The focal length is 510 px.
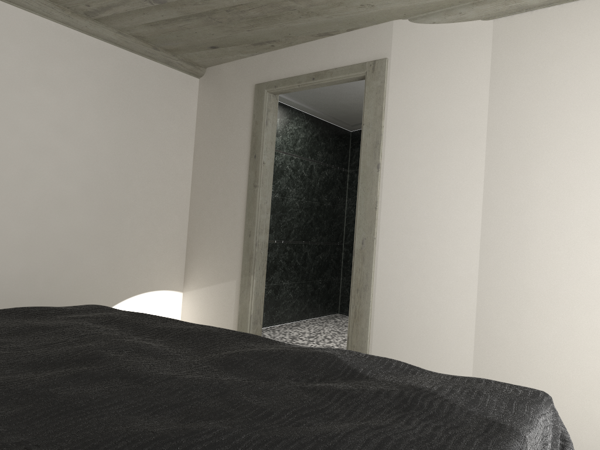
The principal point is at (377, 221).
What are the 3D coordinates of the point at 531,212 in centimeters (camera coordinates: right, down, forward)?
(95, -5, 314)

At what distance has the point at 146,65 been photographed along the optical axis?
4.66m

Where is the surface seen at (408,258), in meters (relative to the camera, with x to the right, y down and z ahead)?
(0.22, 0.26, 3.56)

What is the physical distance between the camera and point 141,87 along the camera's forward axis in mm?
4628

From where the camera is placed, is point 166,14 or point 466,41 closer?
point 466,41

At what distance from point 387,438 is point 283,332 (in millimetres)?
5235

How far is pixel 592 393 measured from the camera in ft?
9.38

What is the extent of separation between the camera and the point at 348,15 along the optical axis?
370 centimetres

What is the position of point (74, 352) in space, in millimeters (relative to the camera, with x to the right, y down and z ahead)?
(-917, 398, 1551)

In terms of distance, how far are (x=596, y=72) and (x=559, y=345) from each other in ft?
5.24

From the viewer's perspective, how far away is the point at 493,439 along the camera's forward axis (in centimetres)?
112

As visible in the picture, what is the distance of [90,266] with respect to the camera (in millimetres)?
4280

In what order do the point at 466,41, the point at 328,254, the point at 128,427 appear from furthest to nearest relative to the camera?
the point at 328,254, the point at 466,41, the point at 128,427

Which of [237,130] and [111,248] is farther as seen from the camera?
[237,130]

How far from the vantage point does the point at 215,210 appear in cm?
491

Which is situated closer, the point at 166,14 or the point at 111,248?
the point at 166,14

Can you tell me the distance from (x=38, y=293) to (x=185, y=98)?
2.22 meters

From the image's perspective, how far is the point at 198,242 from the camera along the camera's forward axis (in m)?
5.04

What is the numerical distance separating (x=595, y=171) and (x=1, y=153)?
13.1ft

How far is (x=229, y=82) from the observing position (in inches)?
193

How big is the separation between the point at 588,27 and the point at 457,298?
1.84 metres

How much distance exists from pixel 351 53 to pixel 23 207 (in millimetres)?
2708

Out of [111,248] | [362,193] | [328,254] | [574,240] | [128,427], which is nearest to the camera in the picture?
[128,427]
